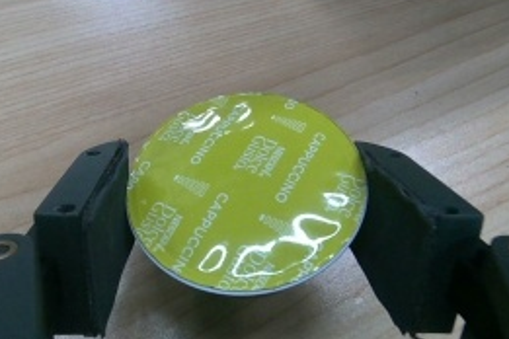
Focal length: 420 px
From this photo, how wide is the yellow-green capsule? roughly 2.0in
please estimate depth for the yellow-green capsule roughly 3.5in
